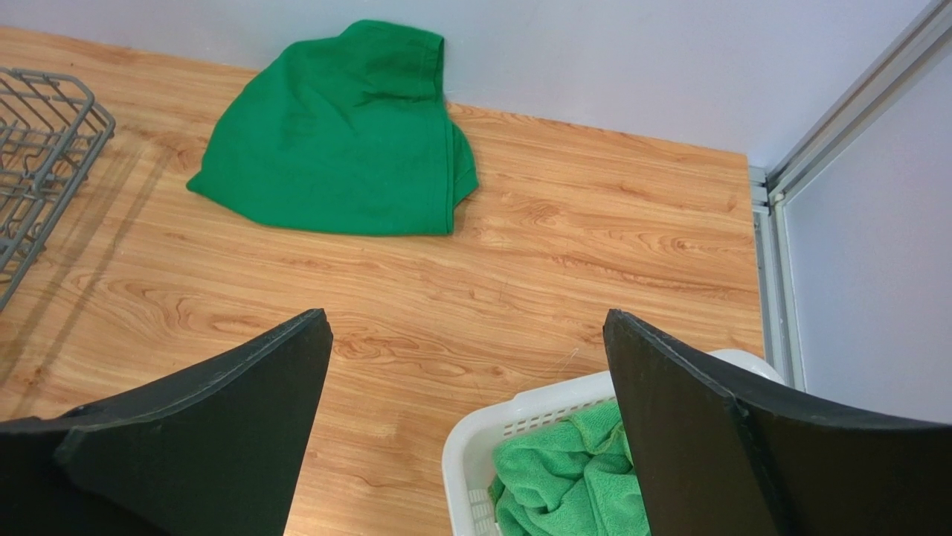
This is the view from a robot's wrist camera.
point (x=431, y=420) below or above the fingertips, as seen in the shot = below
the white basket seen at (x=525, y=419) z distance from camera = 13.8 inches
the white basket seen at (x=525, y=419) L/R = right
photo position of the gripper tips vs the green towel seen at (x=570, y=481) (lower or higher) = higher
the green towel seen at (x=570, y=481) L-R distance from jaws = right 3.0 inches
